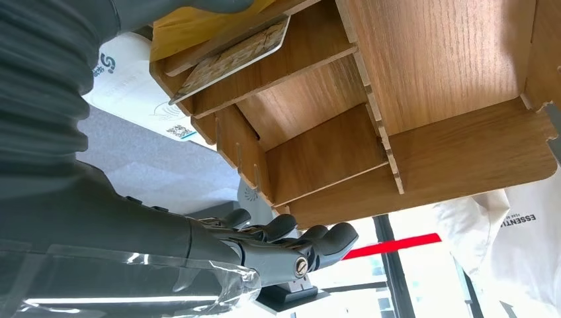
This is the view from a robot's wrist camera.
> What's the straight distance from the spot at (492,37) over to the spot at (534,274), in millimeters?
About 715 mm, straight-line.
> Has the spot at (376,203) got more than 500 mm of space between it and the camera? (Y/N)
N
> Which has more distance from the camera: the spot at (121,62) or the spot at (534,274)?
Looks like the spot at (534,274).
> the camera and the spot at (437,142) less than 500 mm apart? (Y/N)
Y
